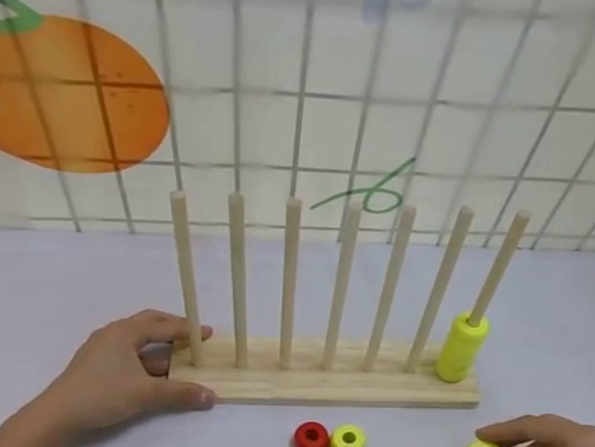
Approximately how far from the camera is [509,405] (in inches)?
22.64

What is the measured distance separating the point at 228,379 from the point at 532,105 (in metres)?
0.355

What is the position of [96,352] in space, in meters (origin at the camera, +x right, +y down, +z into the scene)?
(-0.146, 0.104, 0.483)

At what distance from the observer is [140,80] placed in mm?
539

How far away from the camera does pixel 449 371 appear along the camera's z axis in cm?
54.9

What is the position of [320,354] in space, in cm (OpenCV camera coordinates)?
(1.9, 12.4, 55.6)

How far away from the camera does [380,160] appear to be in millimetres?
604

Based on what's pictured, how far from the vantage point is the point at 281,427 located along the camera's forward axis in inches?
20.84

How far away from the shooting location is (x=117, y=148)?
59.1 centimetres

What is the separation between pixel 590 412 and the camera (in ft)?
1.857

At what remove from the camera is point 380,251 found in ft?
2.334

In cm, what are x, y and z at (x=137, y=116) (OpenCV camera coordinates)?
(-12.9, -9.4, 56.8)

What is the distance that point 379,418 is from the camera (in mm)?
531
